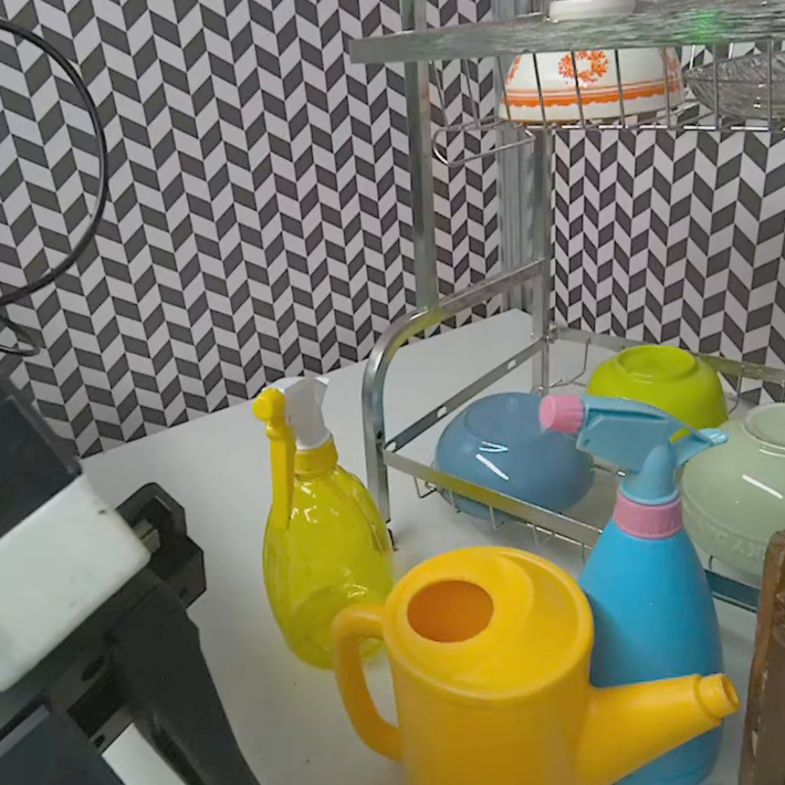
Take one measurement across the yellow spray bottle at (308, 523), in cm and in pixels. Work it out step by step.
Actual size ≈ 7.4 cm
Endpoints: (266, 528), (380, 517)
Apparent size = sqrt((380 - 266)^2 + (528 - 517)^2) = 115 px
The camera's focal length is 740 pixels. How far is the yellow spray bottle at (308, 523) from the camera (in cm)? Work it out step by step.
Depth = focal length * actual size / apparent size = 740 * 7.4 / 115 = 47.6 cm
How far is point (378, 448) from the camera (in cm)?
54.5
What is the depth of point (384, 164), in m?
0.87
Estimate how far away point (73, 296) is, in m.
0.75
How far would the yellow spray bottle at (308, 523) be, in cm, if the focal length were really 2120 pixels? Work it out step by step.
Depth = focal length * actual size / apparent size = 2120 * 7.4 / 115 = 136.4 cm
